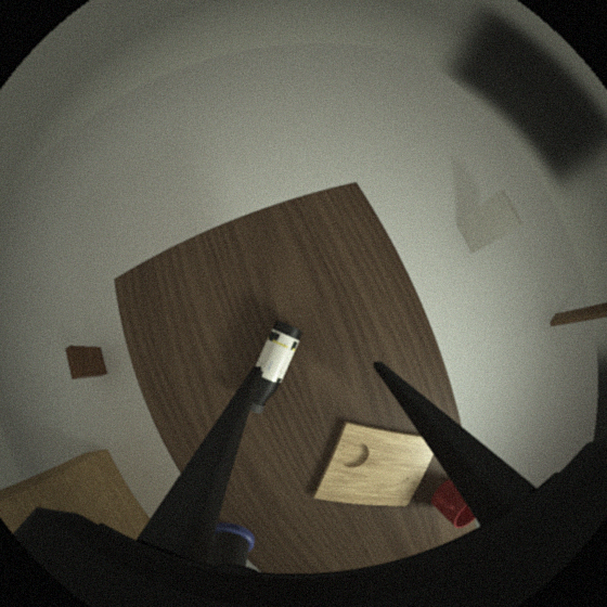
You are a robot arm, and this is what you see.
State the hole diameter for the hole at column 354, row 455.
0.052 m
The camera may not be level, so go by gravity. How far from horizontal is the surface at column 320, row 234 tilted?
0 deg
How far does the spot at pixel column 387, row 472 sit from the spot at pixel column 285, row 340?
0.309 m
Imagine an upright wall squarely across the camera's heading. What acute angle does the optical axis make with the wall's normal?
79 deg
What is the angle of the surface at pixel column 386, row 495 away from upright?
90 deg
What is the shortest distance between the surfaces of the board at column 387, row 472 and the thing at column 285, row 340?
0.127 m
